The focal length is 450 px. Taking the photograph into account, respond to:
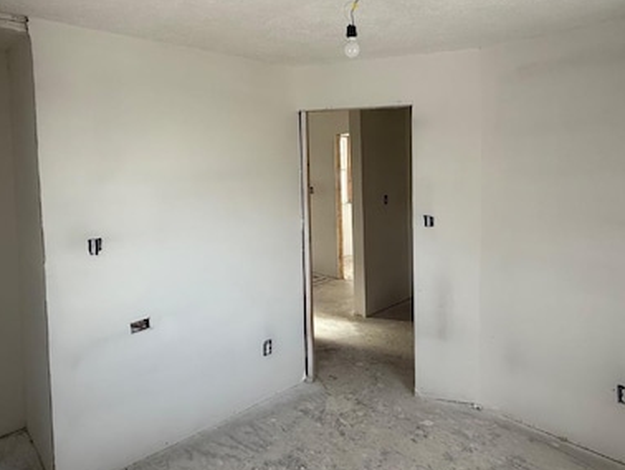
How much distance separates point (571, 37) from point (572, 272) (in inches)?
51.6

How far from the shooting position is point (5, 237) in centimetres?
278

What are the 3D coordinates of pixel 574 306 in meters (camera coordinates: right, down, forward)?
(1.48, 0.38, 2.65)

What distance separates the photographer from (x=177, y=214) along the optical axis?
2.71 meters

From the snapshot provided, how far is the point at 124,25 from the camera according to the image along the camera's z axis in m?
2.16

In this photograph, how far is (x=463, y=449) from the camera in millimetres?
2770

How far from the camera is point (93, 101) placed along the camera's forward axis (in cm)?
227

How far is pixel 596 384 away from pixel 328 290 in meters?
3.48

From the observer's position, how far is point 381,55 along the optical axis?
2.91 m

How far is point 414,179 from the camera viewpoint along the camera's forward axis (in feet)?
10.3

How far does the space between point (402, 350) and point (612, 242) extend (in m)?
2.07

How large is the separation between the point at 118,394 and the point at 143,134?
1.42m

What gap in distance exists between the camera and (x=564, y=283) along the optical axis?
2.67 m

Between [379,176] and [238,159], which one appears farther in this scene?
[379,176]

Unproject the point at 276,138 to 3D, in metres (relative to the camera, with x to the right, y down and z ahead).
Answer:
(-0.26, -0.71, 3.18)

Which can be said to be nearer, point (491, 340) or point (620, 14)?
point (620, 14)

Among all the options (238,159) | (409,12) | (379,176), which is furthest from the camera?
(379,176)

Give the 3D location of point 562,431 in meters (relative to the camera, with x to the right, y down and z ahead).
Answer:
(1.45, 1.11, 2.82)

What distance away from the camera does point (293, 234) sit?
341 centimetres

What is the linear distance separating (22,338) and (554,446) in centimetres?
322

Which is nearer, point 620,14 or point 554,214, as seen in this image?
point 620,14

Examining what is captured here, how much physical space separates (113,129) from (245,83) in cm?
95

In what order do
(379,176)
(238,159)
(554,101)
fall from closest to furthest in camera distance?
(554,101), (238,159), (379,176)
